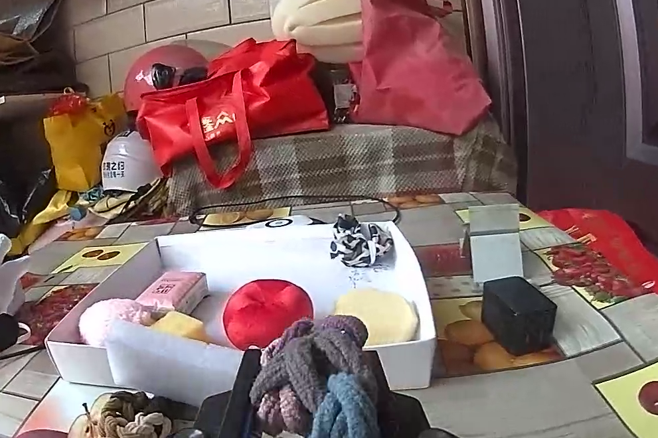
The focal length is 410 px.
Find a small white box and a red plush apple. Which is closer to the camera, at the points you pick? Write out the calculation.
Small white box: at (232, 257), depth ≈ 48.6 cm
Red plush apple: at (261, 308), depth ≈ 29.2 cm
Compare the depths: 29.2 < 48.6
Closer to the camera: red plush apple
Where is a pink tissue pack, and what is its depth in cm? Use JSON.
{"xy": [176, 289], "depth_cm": 36.5}
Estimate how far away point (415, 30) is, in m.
0.698
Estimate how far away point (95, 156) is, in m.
0.934
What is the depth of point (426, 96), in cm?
69.6
